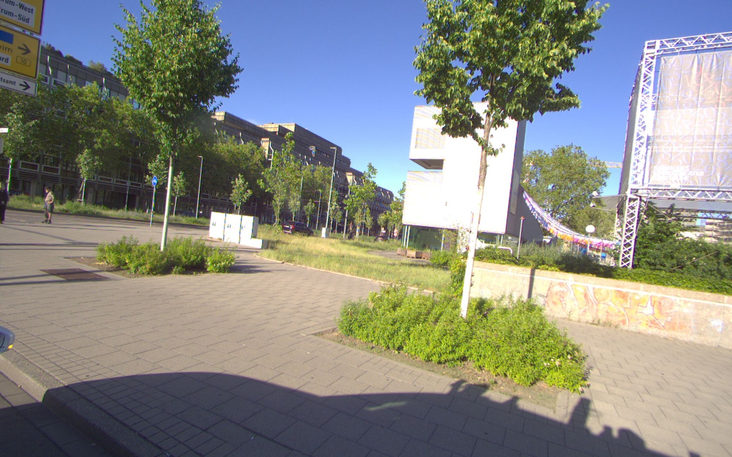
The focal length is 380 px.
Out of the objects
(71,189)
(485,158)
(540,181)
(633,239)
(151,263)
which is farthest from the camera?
(540,181)

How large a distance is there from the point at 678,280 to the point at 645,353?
24.9 feet

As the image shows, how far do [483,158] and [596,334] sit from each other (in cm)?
394

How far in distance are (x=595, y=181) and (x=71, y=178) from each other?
284 feet

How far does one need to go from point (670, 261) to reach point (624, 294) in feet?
25.4

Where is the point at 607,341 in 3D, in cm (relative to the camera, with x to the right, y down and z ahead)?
(403, 165, 630)

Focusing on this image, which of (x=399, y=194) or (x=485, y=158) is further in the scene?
(x=399, y=194)

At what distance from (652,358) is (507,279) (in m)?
3.30

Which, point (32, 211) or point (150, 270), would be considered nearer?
point (150, 270)

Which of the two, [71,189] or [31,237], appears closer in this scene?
[31,237]

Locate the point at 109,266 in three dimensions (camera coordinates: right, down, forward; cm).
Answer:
(-556, 57, 809)

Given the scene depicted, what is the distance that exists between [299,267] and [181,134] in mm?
4699

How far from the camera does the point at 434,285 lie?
32.2 ft

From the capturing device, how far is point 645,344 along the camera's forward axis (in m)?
6.40

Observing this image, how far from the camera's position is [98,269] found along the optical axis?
25.1ft

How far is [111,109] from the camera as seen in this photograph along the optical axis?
53.5 m

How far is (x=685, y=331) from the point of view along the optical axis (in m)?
7.00

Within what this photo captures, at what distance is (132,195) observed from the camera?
6791cm

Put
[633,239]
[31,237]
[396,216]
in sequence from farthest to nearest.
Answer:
[396,216] > [633,239] > [31,237]

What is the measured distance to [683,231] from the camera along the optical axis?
13.9 m

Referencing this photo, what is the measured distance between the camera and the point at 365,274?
10968 mm

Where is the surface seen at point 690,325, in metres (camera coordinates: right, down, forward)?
(5.98, 1.56, 6.97)

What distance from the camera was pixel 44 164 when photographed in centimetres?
5543
